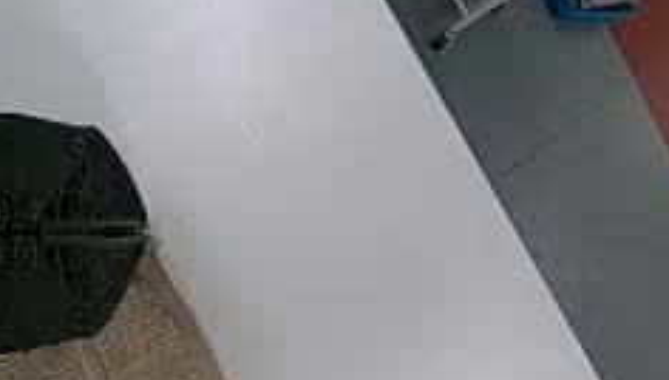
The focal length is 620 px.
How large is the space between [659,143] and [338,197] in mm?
1844

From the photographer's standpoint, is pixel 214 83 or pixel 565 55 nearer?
pixel 214 83

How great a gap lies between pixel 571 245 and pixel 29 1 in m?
1.492

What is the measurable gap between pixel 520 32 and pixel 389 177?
1.474m

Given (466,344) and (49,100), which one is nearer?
(49,100)

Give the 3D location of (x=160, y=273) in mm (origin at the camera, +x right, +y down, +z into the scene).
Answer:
(-57, 28, 202)

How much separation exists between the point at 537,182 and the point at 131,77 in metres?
1.406

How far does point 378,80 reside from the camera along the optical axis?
0.874 ft

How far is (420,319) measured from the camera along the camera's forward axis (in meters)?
0.248

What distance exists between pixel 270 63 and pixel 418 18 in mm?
1251

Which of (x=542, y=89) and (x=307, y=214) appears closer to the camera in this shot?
(x=307, y=214)

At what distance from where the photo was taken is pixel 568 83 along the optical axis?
1655 mm

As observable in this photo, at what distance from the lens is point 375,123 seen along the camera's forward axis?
0.853 ft

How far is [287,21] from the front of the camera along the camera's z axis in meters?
0.251

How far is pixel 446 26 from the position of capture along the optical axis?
1466mm

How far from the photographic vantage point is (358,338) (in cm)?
23.3

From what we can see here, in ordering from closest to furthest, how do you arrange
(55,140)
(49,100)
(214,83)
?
(55,140)
(49,100)
(214,83)

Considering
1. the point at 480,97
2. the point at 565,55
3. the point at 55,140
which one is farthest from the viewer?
the point at 565,55

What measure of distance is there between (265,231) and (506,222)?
0.121m

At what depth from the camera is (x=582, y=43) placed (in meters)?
1.730

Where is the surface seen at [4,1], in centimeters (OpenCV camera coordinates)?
(-10.4, -5.9, 19.8)

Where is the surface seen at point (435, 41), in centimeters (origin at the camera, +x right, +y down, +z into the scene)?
(23.2, -33.9, 143.1)

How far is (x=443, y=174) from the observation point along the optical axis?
27.3cm
